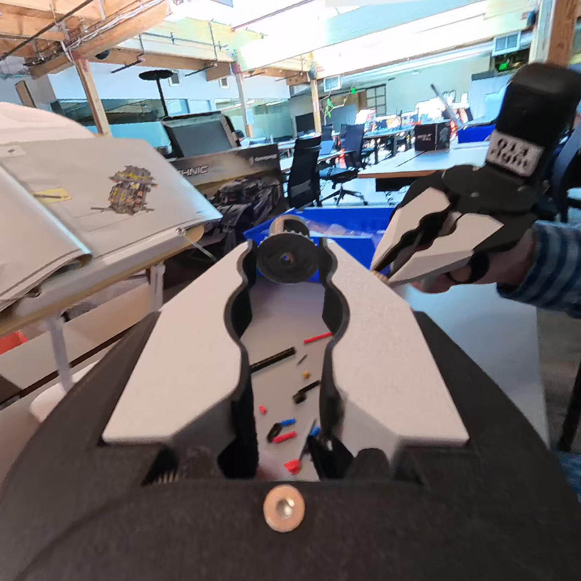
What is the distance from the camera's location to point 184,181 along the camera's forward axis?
0.550 metres

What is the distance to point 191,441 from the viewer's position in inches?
2.57

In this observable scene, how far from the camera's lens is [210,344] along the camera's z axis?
8.3 cm

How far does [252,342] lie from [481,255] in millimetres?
336

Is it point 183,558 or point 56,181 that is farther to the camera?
point 56,181

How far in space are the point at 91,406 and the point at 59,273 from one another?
0.314 meters

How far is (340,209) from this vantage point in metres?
0.763

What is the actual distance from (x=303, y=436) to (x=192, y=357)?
0.950ft

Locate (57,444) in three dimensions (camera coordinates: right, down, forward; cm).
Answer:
(-4.3, 2.8, 6.2)

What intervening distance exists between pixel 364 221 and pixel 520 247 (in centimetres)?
46.7

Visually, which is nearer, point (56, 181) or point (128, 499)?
point (128, 499)

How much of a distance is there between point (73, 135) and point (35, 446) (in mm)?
537

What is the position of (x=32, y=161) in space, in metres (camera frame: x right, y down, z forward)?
(-0.310, -0.155, 0.387)

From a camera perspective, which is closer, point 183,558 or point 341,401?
point 183,558

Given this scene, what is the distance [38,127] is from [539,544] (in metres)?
0.600

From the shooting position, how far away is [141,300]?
27.63 inches

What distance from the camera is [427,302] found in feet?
1.754

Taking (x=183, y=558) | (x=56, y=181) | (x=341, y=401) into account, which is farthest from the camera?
(x=56, y=181)

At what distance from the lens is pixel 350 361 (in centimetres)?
7.9

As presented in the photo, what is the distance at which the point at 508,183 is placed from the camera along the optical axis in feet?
0.894

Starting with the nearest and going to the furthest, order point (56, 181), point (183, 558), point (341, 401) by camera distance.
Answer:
point (183, 558)
point (341, 401)
point (56, 181)

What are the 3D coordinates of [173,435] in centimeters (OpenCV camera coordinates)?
(-2.2, 2.7, 6.3)

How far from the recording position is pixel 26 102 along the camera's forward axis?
3505 millimetres
